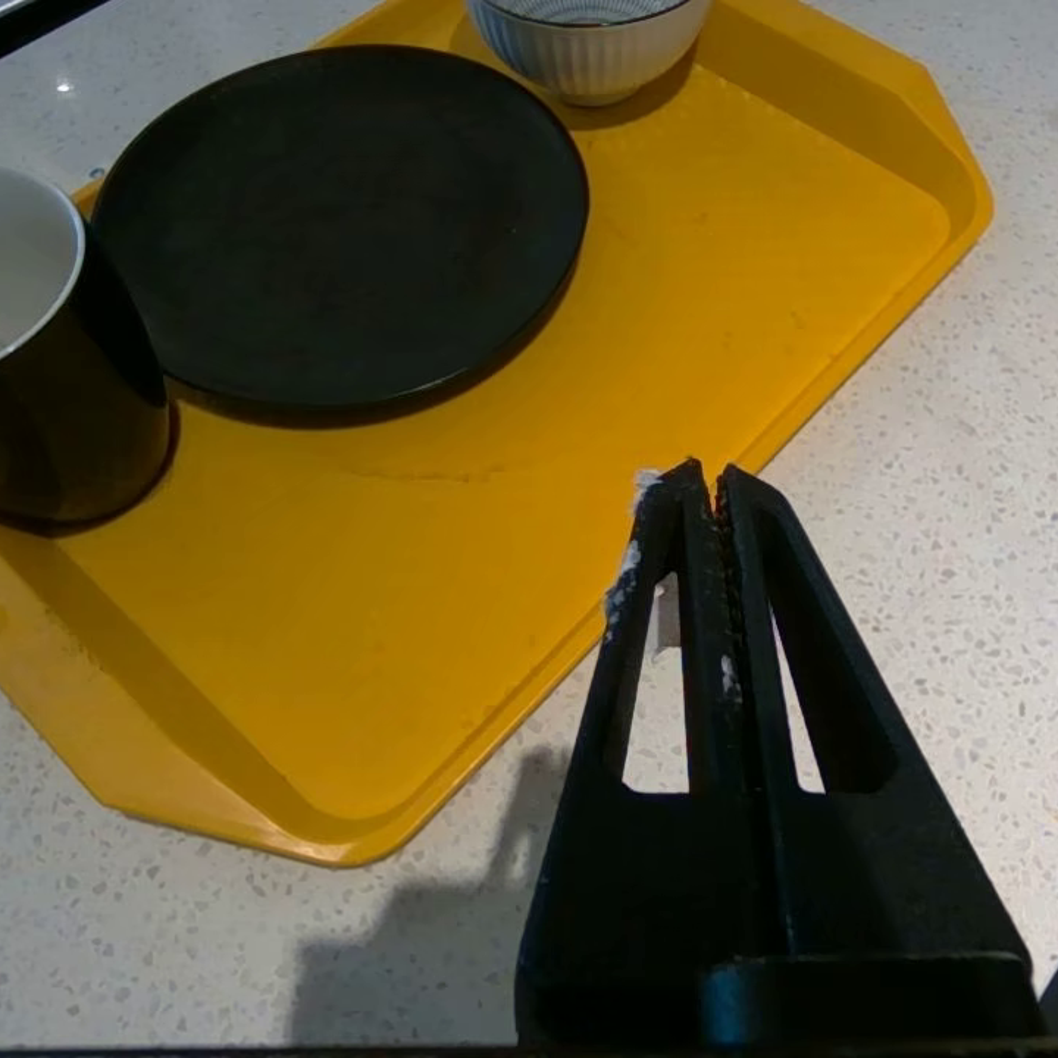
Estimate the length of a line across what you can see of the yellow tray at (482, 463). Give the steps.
Physical span: about 41.2 cm
Endpoints: (15, 704), (989, 202)
Apparent span = sqrt((989 - 15)^2 + (704 - 202)^2) = 1096 px
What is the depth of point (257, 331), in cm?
37.4
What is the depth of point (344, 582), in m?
0.337
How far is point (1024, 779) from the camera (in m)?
0.309
